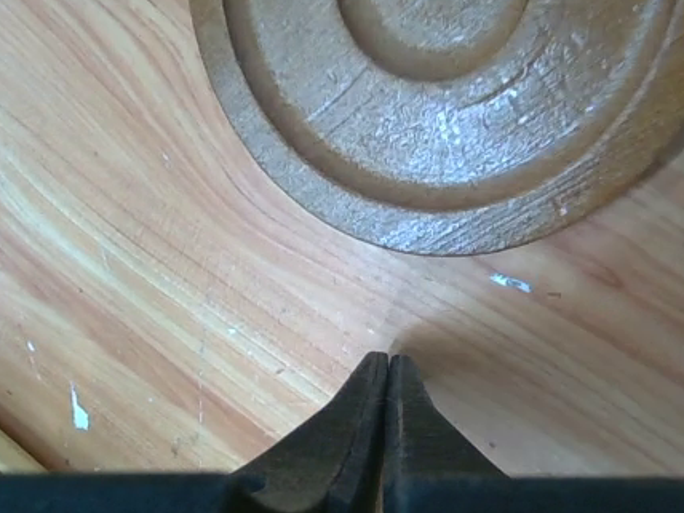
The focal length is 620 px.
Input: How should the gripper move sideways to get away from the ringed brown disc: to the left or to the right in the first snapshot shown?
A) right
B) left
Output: B
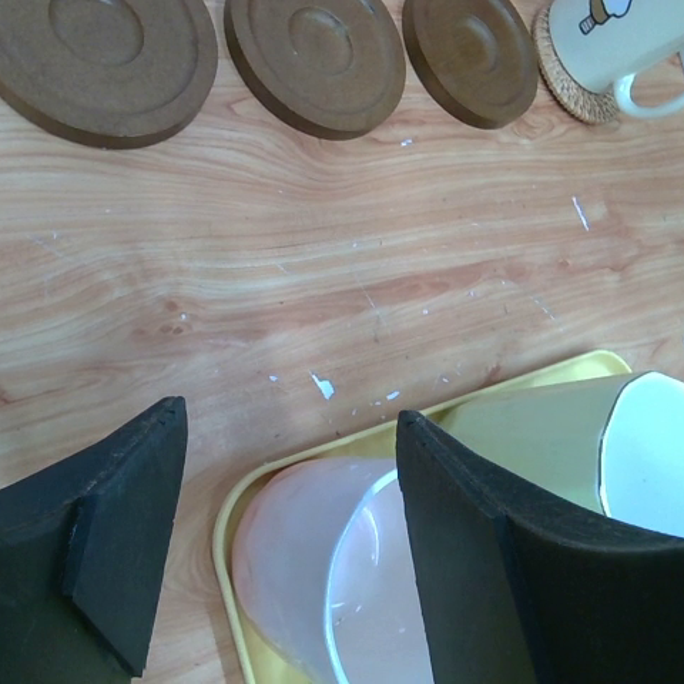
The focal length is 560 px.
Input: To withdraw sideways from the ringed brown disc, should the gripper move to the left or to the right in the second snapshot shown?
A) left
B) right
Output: B
